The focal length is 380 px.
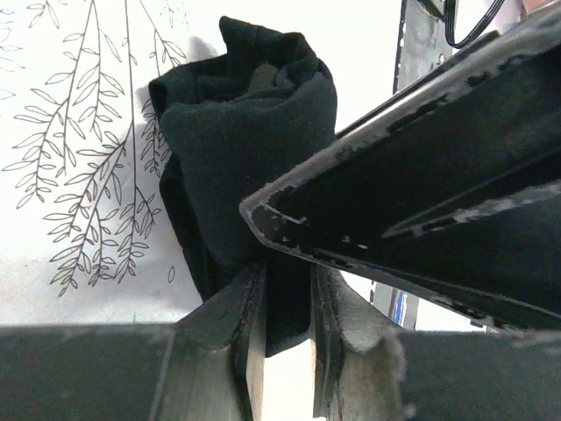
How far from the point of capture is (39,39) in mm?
97

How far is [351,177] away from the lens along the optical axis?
0.074 m

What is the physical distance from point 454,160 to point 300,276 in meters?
0.068

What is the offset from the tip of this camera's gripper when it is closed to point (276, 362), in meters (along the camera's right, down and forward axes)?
(-0.007, 0.063, 0.056)

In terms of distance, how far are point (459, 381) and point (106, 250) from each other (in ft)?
0.369

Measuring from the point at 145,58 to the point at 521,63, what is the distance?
105mm

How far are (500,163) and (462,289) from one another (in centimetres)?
3.0

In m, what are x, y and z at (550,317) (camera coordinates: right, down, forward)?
(0.055, 0.022, 0.073)

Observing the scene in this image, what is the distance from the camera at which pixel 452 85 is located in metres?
0.055

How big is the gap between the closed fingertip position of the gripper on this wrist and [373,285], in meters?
0.170

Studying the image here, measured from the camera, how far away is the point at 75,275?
11.3cm

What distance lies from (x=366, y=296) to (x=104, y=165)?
0.227m

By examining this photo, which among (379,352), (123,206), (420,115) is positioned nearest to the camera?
(379,352)

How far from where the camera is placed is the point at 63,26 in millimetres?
101

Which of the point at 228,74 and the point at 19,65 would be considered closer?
the point at 19,65

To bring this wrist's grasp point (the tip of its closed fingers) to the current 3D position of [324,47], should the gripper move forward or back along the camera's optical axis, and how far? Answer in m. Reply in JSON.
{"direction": "forward", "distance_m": 0.045}

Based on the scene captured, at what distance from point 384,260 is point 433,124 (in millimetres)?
34

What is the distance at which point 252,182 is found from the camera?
0.107m

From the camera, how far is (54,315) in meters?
0.110

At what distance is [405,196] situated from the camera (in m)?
0.073

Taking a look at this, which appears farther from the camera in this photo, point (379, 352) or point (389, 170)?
point (389, 170)

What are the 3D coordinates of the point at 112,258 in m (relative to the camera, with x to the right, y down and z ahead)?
(-0.053, 0.015, 0.121)

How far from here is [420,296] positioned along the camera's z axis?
82mm

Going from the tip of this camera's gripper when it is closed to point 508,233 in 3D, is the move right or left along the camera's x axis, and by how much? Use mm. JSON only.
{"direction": "right", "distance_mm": 39}

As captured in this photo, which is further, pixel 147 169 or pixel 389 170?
pixel 147 169

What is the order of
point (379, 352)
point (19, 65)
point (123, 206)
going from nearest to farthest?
point (379, 352) < point (19, 65) < point (123, 206)

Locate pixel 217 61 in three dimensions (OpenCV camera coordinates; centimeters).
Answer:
(-2.1, -5.0, 12.7)
